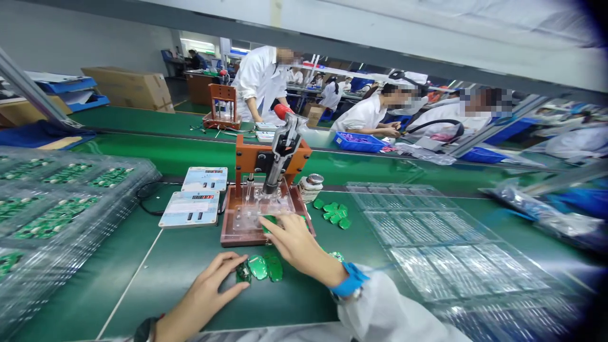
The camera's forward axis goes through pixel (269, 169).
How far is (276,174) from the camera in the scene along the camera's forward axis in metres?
0.228

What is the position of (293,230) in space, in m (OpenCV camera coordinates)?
(0.041, 0.137, 0.251)

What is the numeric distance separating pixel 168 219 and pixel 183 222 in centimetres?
3.8

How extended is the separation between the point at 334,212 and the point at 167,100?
2.636m

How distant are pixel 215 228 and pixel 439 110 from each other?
1.989 m

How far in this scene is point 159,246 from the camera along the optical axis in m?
0.313

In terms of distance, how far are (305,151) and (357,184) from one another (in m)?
0.420

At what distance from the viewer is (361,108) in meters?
1.063

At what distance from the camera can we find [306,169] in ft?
5.797

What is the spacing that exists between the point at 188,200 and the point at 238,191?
16.5 centimetres

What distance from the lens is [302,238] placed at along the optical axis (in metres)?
0.241

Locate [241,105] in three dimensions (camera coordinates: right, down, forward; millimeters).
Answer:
(-225, -673, 1171)

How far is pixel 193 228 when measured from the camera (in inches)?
13.95

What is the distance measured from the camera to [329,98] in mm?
3308

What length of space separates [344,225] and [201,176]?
0.455 m

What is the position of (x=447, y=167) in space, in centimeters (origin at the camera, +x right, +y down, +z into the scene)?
(115.3, -1.3, 95.8)

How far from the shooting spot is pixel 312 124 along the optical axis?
3.434 m

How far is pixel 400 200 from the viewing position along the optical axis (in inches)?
21.03
